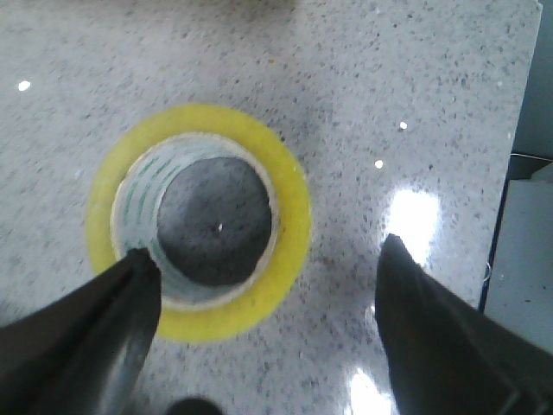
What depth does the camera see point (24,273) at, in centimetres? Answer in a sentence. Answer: The estimated depth of point (24,273) from the camera is 26.3 centimetres.
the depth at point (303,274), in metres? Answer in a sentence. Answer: The camera is separated from point (303,274) by 0.240 metres.
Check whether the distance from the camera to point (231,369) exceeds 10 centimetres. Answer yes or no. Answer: Yes.
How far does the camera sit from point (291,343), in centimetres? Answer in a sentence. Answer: Point (291,343) sits 23.6 centimetres from the camera.
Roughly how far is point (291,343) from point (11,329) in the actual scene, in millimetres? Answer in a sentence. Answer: From point (291,343) to point (11,329) it is 184 millimetres.
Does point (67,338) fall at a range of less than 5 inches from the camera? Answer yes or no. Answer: Yes.
